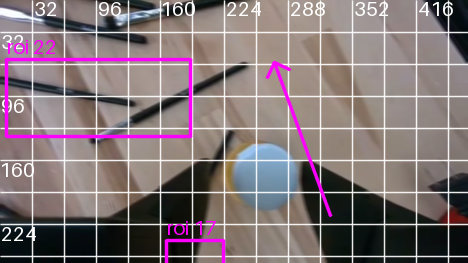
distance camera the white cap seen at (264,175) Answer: 9.6 centimetres
